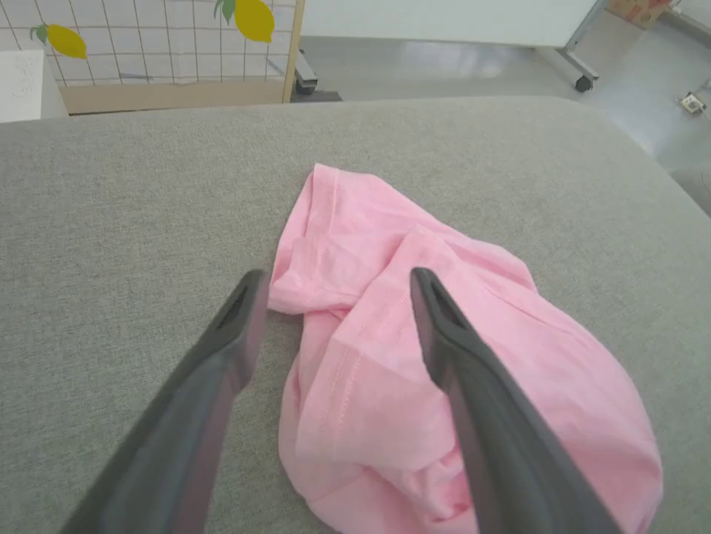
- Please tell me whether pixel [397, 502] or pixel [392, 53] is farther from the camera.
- Pixel [392, 53].
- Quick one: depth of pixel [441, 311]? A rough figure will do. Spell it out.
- Nine centimetres.
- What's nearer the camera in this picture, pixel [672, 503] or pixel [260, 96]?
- Pixel [672, 503].
